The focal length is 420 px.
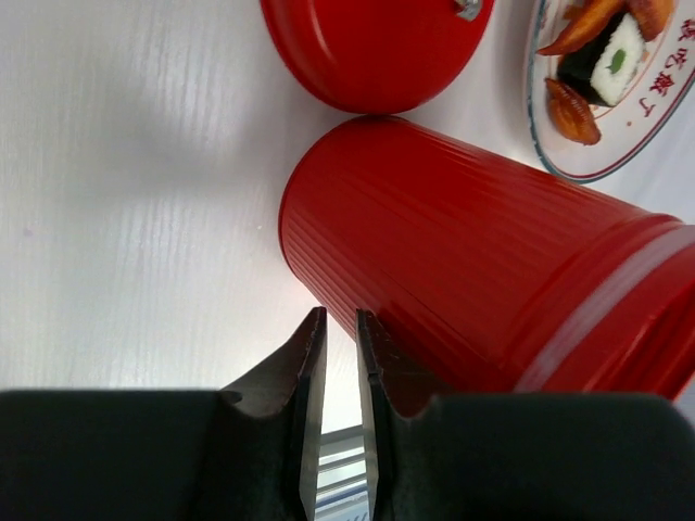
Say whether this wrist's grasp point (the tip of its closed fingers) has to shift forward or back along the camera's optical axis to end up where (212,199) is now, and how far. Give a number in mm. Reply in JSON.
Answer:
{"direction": "forward", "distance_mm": 37}

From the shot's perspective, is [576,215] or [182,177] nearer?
[576,215]

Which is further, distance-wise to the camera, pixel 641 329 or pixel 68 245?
pixel 68 245

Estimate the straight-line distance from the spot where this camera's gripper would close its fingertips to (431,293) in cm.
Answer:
3.5

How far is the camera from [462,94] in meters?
0.232

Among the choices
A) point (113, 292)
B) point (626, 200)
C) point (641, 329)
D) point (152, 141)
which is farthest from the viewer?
point (626, 200)

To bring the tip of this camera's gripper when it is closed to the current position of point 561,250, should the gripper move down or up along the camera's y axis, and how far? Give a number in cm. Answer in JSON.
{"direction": "up", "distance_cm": 2.3}

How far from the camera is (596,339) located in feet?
0.328

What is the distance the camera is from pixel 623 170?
1.196ft

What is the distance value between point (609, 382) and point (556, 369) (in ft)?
0.038

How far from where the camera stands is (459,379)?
118 millimetres

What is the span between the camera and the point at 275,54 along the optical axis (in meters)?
0.171

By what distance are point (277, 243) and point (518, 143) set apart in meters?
0.173

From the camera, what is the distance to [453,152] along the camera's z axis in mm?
163

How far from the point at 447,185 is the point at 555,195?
3.5 cm

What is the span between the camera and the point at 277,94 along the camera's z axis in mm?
179

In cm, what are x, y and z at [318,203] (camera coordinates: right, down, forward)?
(-1.3, -2.6, 18.1)

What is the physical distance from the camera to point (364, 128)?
0.194m

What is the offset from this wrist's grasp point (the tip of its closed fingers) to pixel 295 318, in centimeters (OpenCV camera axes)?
(-2.9, 1.2, 9.7)

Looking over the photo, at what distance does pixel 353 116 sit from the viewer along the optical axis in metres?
0.203

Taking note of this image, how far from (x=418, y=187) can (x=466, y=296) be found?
0.049 metres

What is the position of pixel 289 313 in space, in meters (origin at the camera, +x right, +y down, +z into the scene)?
(-0.034, 0.028, 0.241)

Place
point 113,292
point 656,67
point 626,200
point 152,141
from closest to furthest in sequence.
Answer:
point 152,141
point 113,292
point 656,67
point 626,200

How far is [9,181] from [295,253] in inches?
4.35

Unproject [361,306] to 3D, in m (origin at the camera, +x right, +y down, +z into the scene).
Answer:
(0.004, 0.016, 0.157)

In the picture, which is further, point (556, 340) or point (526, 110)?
point (526, 110)

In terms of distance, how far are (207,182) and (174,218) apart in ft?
0.069
